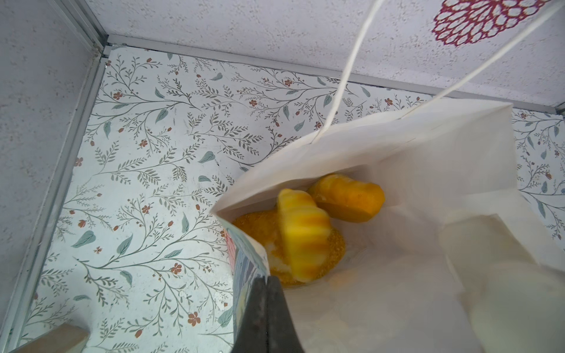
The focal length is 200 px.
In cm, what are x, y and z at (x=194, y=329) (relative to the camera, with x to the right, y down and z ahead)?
(-11.0, 22.4, 30.7)

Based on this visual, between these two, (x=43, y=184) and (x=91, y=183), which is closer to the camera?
(x=91, y=183)

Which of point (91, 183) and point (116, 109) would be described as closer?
point (91, 183)

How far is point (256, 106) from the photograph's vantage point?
0.414m

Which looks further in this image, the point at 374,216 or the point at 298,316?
the point at 374,216

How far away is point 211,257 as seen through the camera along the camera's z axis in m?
0.334

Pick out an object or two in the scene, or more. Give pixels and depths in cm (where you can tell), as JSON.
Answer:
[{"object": "paper bag", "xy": [366, 146]}, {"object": "round bun", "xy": [254, 226]}, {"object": "striped roll", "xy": [302, 241], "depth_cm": 19.7}]

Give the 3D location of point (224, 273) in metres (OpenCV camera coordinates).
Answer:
(-0.070, 0.154, 0.330)

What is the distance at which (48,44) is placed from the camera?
35.0 cm

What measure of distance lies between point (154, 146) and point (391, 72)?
561 mm

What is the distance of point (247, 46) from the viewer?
44.3 cm

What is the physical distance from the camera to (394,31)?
0.397 meters

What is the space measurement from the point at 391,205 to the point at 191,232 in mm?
298

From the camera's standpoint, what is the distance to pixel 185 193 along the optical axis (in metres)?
0.353

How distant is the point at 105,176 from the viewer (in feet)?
1.130

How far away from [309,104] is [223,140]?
0.657ft

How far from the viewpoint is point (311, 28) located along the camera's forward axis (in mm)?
400

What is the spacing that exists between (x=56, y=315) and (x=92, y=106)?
0.328 metres
